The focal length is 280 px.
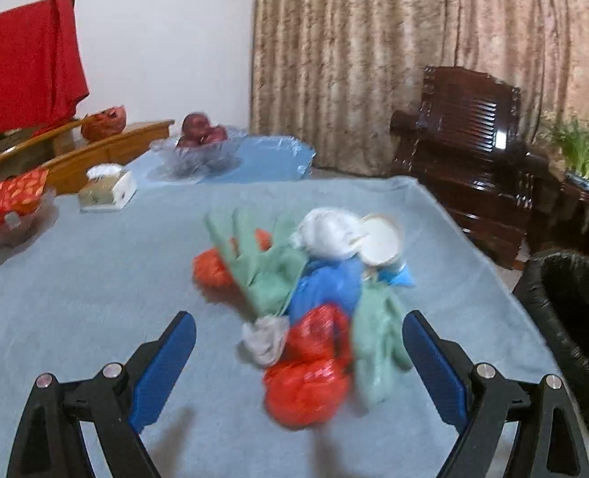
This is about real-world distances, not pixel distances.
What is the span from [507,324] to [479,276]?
78 millimetres

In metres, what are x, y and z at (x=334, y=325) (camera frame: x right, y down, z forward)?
(0.028, 0.061, 0.186)

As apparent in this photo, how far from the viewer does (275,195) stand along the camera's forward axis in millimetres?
477

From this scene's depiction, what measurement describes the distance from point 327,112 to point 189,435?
2.33 m

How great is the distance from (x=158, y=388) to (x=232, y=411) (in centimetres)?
13.2

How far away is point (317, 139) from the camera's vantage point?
226.3cm

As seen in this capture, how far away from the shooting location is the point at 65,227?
1.374ft

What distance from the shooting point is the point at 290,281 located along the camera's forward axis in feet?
0.79

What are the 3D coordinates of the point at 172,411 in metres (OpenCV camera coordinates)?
(-0.094, 0.132, 0.166)

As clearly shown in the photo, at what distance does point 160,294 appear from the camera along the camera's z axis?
281mm

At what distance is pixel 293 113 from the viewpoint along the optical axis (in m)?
2.25

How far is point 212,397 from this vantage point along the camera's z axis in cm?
18.1

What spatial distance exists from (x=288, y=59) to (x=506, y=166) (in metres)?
1.91

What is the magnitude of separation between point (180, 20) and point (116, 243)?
195.6 centimetres

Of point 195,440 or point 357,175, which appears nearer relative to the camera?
point 195,440

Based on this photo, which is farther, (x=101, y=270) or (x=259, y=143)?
(x=259, y=143)

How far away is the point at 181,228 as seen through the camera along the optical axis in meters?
0.41

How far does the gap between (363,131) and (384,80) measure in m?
0.47

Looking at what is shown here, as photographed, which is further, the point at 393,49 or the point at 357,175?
the point at 357,175

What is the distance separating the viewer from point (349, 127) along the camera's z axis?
209.7cm

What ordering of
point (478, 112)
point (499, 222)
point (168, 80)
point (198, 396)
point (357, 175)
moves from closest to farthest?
point (198, 396) < point (499, 222) < point (478, 112) < point (168, 80) < point (357, 175)

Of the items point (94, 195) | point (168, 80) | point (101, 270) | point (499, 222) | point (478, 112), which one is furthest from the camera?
point (168, 80)

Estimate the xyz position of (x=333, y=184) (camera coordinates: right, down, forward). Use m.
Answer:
(0.073, -0.101, 0.504)
